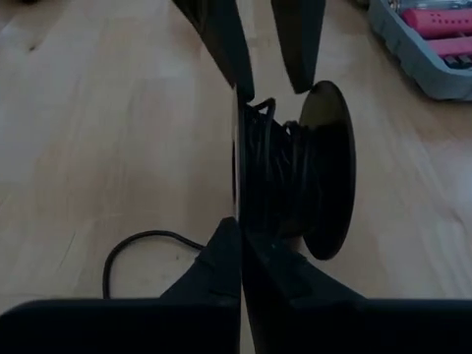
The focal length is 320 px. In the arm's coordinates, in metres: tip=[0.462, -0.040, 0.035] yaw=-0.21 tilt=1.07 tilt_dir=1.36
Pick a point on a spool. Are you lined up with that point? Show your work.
Spool: pixel (296, 167)
Going straight down, the gripper lands at: (235, 275)
Offset right in the image ≈ 0.020 m
Offset up in the image ≈ 0.020 m
Image right, in the arm's axes = (cos(yaw), sin(yaw)) = (cos(-0.21), sin(-0.21)) = (0.978, -0.208)
Image up, in the arm's axes = (-sin(yaw), cos(yaw)) = (0.208, 0.978)
Move = offset right × image right + offset up × image up = 0.020 × (0.978, -0.208) + 0.020 × (0.208, 0.978) = (0.024, 0.015) m
Goal = tip + move = (0.462, -0.040) + (0.024, 0.015) = (0.486, -0.025) m
Distance to move = √(0.024² + 0.015²) = 0.028 m
Lined up (within 0.02 m)? 0.028 ≥ 0.02, so no
